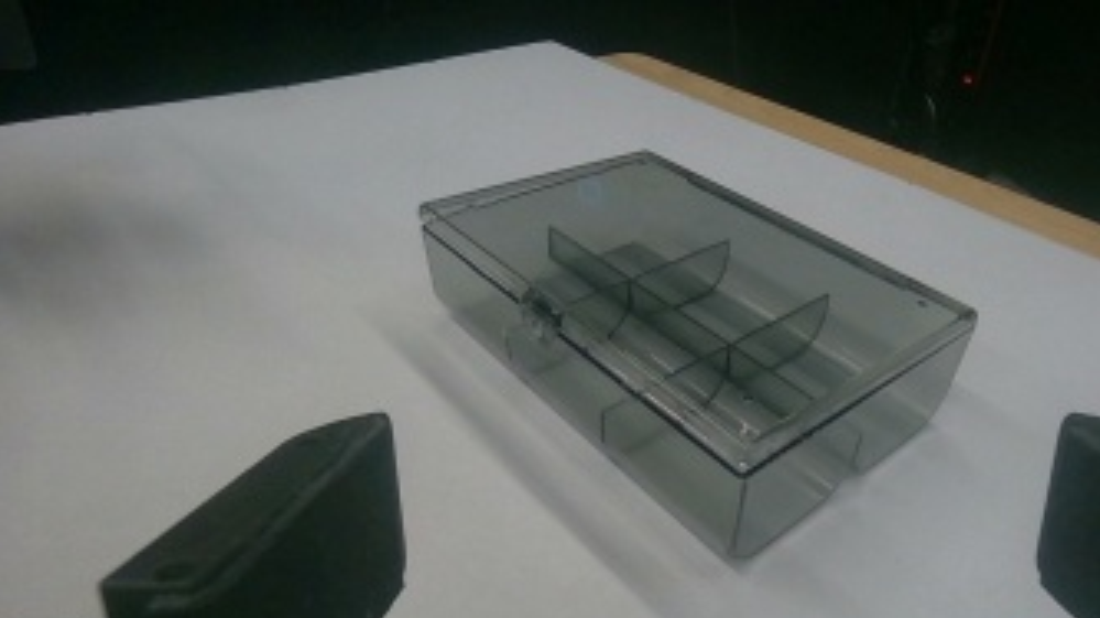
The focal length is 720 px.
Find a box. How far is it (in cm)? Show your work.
Pixel: (744, 355)
Edges: (425, 220), (888, 452)
Size in the image = √((888 − 425)² + (452 − 220)²) = 518 px
Actual size ≈ 19.5 cm
Distance from the camera = focal length × actual size ÷ size in the image = 720 × 19.5 ÷ 518 = 27.1 cm
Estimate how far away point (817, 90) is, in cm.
165.2
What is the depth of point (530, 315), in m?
0.24
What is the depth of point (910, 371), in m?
0.23
